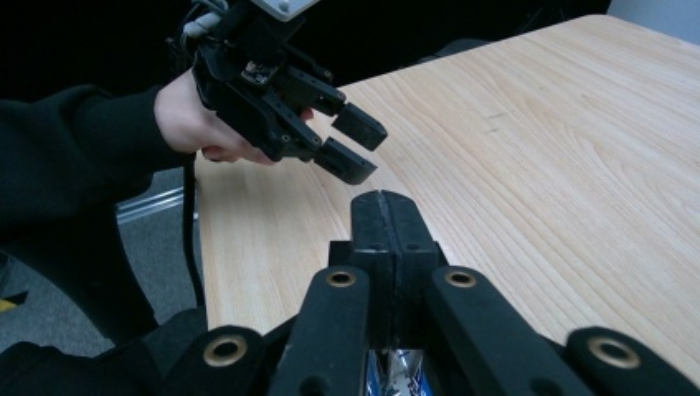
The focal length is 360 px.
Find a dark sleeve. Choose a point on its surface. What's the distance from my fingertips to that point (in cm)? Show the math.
Where the fingertips would meet: pixel (377, 218), depth: about 11.2 cm
Dark sleeve: pixel (83, 144), depth: about 25.7 cm
Forward = object depth - fingertip depth = 25.7 - 11.2 = 14.5 cm
Right of the fingertips: about -20.1 cm
Down from the fingertips: about -4.5 cm
Straight-line distance = sqrt(forward^2 + right^2 + down^2) = sqrt(14.5^2 + (-20.1)^2 + (-4.5)^2) = 25.2 cm
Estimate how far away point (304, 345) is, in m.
0.053
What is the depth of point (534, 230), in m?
0.272
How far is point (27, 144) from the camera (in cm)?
25.6
